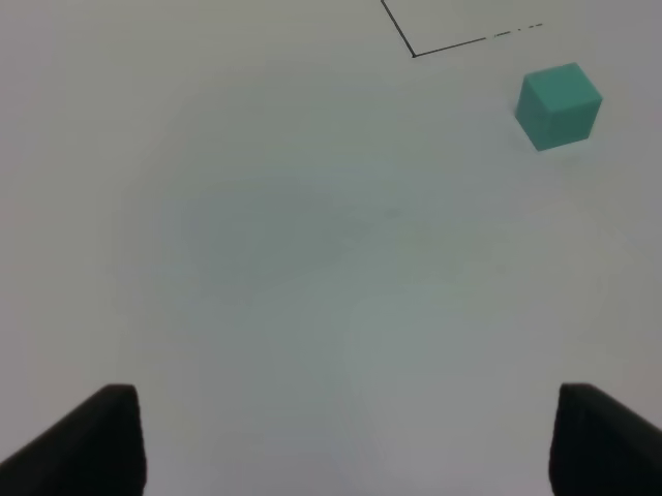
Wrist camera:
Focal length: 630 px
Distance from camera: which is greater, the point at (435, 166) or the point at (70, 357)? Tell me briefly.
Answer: The point at (435, 166), I'd say.
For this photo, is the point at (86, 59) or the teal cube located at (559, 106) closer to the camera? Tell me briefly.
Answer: The nearer one is the teal cube located at (559, 106).
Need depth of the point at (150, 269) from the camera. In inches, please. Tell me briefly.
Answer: Approximately 16.8 inches.
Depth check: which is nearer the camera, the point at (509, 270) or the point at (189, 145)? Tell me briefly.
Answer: Should be the point at (509, 270).
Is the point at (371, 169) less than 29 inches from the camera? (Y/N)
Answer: Y
